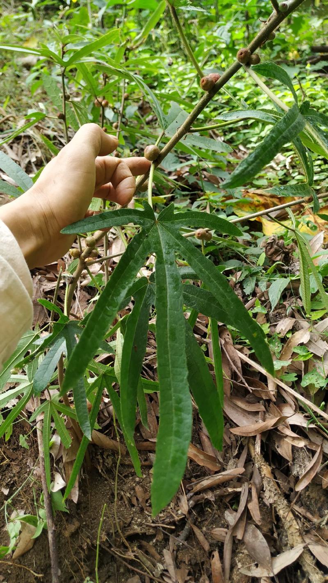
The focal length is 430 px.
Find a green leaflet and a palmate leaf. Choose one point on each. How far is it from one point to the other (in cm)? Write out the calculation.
Green leaflet: pixel (170, 375), depth ≈ 30.8 cm
Palmate leaf: pixel (167, 333), depth ≈ 32.0 cm
Gap across the image ≈ 2.9 cm
Depth gap = 32.0 − 30.8 = 1.2 cm
Straight-line distance = √(gap across the image² + depth gap²) = √(2.9² + 1.2²) = 3.1 cm
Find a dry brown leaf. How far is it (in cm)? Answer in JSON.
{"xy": [275, 563], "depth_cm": 49.1}
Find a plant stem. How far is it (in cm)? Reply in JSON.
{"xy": [151, 184], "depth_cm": 38.8}
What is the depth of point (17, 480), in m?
0.589
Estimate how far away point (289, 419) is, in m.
0.562
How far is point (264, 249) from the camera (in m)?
0.742
